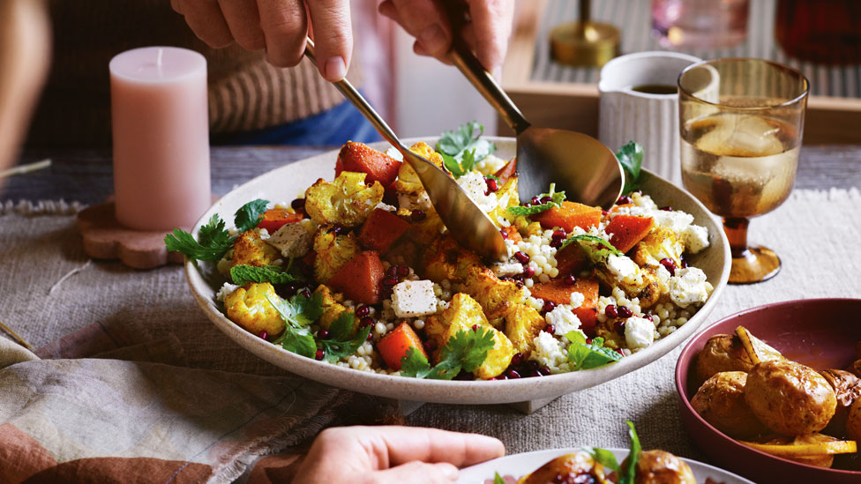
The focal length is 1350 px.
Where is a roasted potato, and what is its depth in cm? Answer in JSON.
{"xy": [789, 397], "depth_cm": 76.1}
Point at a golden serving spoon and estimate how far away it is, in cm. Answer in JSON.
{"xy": [436, 185], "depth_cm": 89.3}
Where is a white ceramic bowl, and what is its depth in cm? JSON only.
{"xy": [437, 388], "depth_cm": 79.3}
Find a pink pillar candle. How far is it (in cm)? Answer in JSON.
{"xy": [160, 137], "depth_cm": 106.6}
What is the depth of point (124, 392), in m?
0.870
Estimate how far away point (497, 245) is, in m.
0.876
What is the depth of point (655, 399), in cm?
89.1
